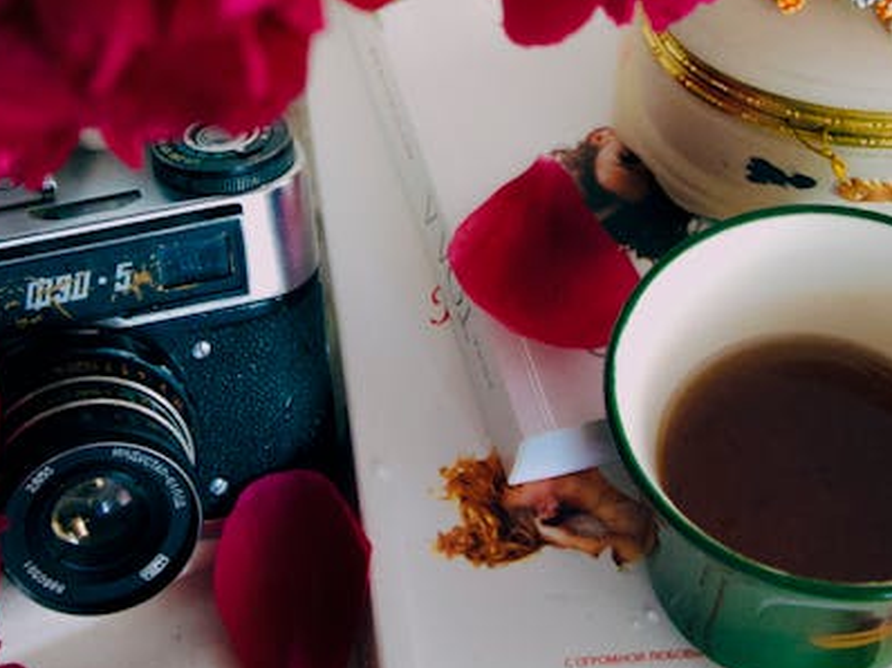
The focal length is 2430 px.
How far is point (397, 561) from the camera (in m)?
0.564
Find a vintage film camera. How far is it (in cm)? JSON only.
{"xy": [142, 350], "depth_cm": 54.9}
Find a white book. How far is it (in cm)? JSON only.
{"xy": [431, 413], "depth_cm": 59.3}
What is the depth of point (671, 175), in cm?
61.4
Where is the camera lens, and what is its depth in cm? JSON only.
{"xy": [95, 471], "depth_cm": 53.5}
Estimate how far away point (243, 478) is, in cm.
59.0
